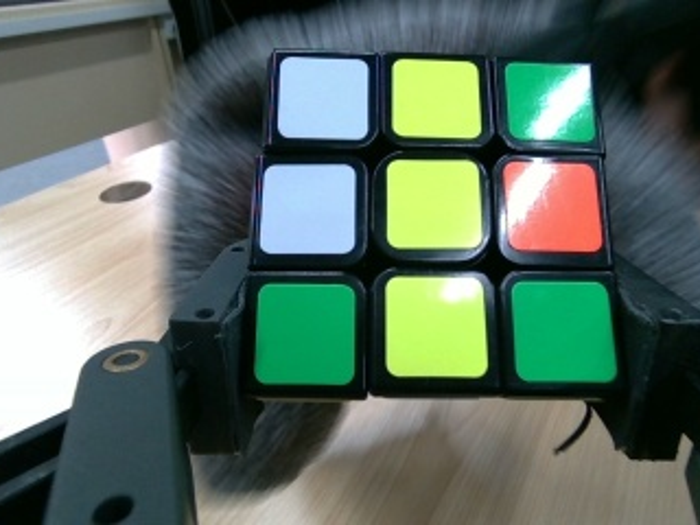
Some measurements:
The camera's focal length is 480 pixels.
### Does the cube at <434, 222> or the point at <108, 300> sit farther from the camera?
the point at <108, 300>

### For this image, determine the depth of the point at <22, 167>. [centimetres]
roughly 147.8 cm

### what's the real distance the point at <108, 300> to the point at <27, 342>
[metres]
roughly 0.051 m

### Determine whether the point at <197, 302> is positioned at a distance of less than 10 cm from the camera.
yes

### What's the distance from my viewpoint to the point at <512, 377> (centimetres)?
roughly 7.5 cm

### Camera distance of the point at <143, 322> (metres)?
roughly 0.305 m

